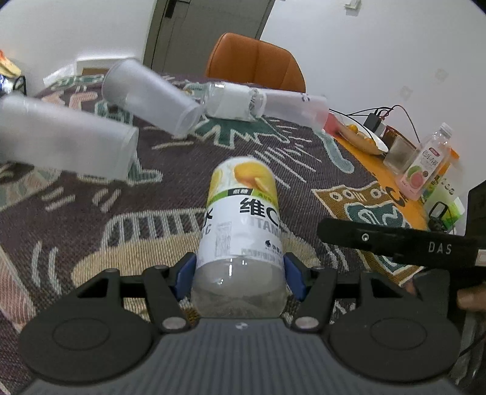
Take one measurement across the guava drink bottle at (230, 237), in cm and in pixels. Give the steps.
Actual size ≈ 4.8 cm
Edges: (201, 237), (280, 237)
Size in pixels = 280 − 201 = 79 px
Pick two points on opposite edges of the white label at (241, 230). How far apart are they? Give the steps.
Actual size ≈ 5.0 cm
Edges: (202, 230), (280, 230)
Size in pixels = 280 − 202 = 78 px
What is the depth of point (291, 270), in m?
0.115
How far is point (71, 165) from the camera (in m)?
0.180
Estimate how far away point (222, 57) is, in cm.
68.5
